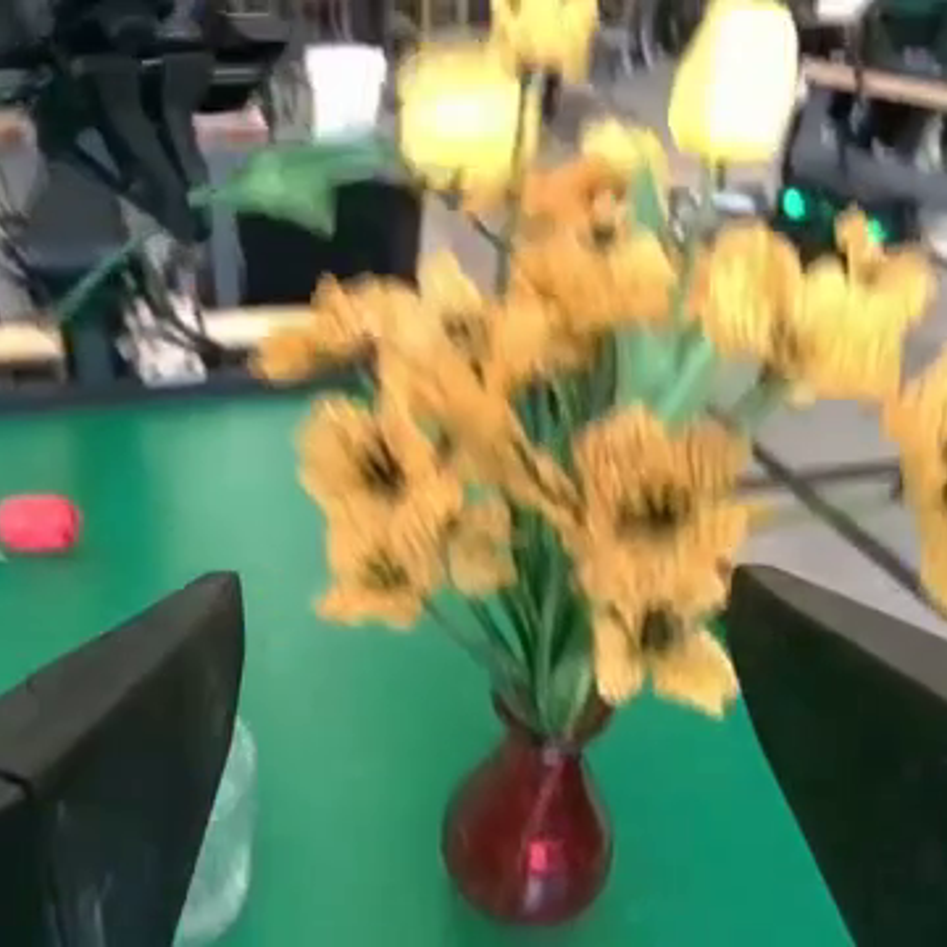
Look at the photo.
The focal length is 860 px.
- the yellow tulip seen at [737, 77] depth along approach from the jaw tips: 15.6 centimeters.
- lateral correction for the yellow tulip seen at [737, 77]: 8.3 centimeters to the right.
